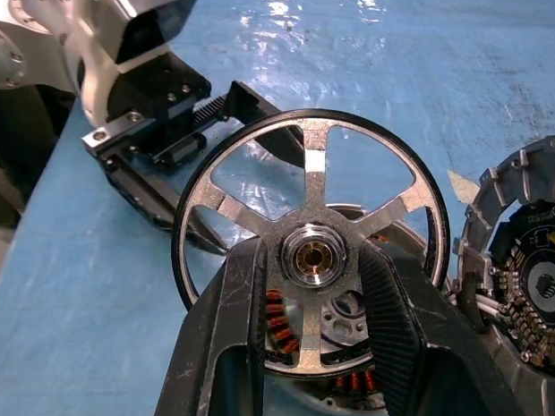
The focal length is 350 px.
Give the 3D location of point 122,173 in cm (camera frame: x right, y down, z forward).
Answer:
(-7.9, -1.8, 17.7)

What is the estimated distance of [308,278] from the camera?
0.101 meters

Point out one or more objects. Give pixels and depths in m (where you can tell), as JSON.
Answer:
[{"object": "rotor", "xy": [311, 255], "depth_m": 0.101}, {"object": "housing", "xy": [346, 327]}, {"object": "lid", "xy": [525, 292], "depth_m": 0.115}]

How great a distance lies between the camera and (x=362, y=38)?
317 mm

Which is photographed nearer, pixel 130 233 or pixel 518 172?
pixel 518 172

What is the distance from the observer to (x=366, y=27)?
0.327 meters

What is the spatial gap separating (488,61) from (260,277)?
13.22 inches

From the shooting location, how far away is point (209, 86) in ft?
0.642

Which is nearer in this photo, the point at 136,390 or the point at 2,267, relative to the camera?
the point at 136,390

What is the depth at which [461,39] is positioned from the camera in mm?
328

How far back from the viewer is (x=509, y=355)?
0.116 meters

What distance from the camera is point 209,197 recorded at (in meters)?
0.102

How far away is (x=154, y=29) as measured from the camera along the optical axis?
0.163 metres

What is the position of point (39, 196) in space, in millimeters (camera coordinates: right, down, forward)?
(-142, -7, 206)

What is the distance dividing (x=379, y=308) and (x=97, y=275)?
0.516 ft

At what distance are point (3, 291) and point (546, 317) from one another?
231 millimetres

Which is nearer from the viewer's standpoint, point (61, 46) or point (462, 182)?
point (61, 46)

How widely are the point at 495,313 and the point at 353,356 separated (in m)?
0.055
